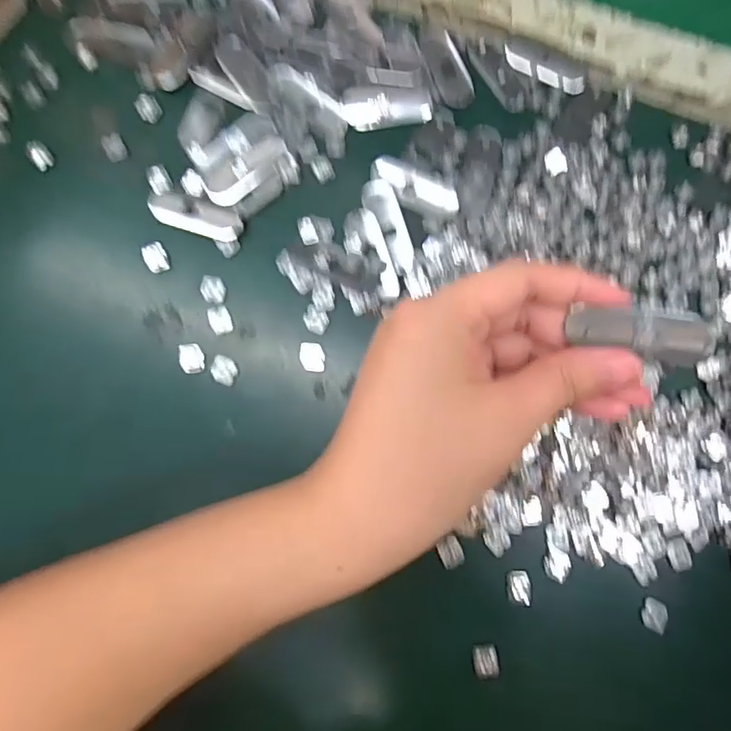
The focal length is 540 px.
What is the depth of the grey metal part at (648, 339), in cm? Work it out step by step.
Opposite edges: (564, 320), (715, 344)
Actual span ≈ 5.5 cm
Span in pixels = √((715 − 564)² + (344 − 320)²) = 153 px
Distance from the camera = focal length × actual span ÷ span in pixels = 540 × 5.5 ÷ 153 = 19.4 cm
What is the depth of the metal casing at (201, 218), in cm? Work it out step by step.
Opposite edges: (147, 200), (243, 230)
Actual span ≈ 5.4 cm
Span in pixels = √((243 − 147)² + (230 − 200)²) = 101 px
Distance from the camera = focal length × actual span ÷ span in pixels = 540 × 5.4 ÷ 101 = 28.9 cm
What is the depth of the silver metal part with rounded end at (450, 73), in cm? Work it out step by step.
Opposite edges: (428, 27), (464, 108)
Actual span ≈ 5.1 cm
Span in pixels = √((464 − 428)² + (108 − 27)²) = 89 px
Distance from the camera = focal length × actual span ÷ span in pixels = 540 × 5.1 ÷ 89 = 30.9 cm
